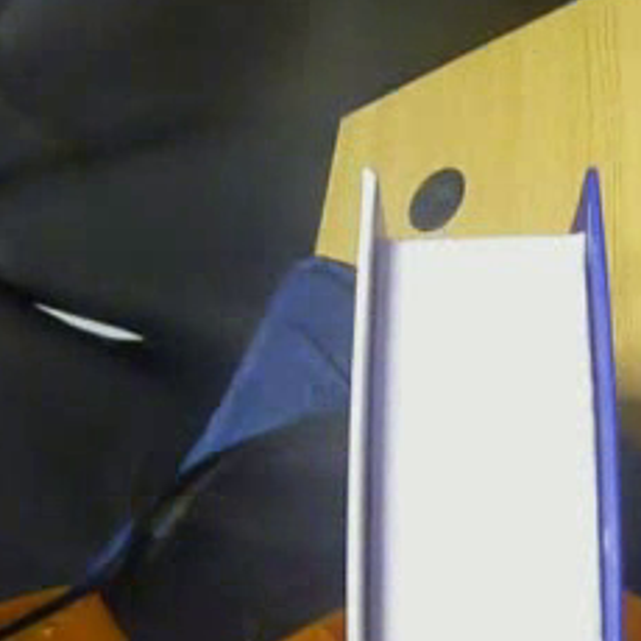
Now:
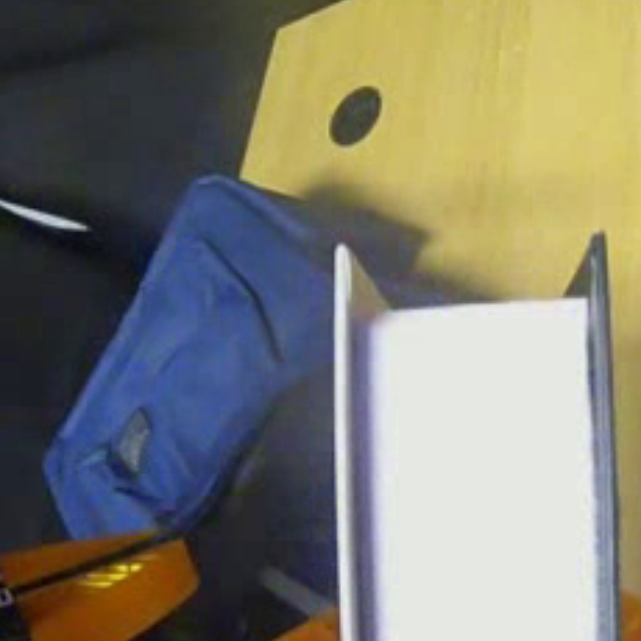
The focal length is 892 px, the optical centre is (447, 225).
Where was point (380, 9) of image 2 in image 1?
[455, 87]
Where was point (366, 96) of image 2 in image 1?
[446, 178]
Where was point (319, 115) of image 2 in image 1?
[395, 203]
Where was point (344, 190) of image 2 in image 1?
hidden
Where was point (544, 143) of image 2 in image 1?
out of view
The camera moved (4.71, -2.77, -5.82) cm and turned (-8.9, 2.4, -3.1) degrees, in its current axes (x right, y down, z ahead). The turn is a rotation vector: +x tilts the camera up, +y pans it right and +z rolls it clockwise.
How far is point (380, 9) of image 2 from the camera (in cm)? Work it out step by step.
Match in image 1: (455, 87)
Lens distortion: too large to triangulate
Depth ≈ 77.6 cm
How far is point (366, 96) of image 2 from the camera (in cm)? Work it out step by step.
Match in image 1: (446, 178)
Lens distortion: too large to triangulate
Depth ≈ 74.2 cm
